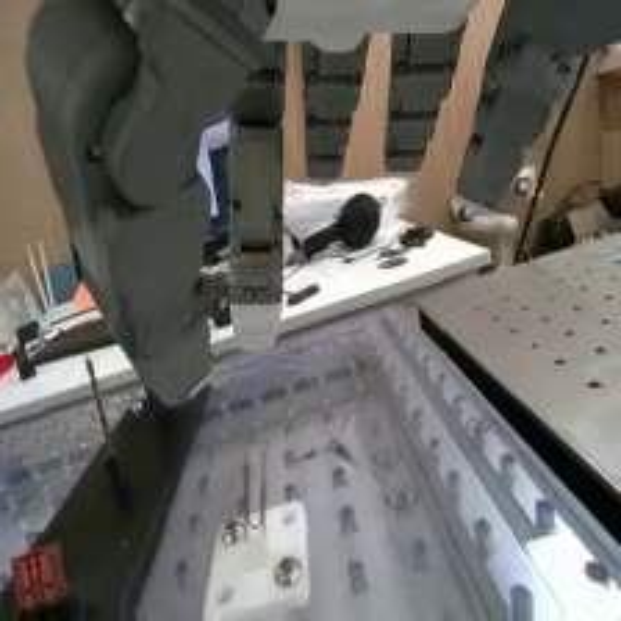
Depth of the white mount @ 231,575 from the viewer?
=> 15 cm
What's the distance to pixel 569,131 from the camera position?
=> 265 cm
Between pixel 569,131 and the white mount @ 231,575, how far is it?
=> 327 cm
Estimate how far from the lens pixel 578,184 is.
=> 274 cm
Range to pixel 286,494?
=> 19 cm
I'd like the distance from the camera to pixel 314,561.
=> 15 cm
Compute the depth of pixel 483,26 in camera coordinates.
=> 234 cm
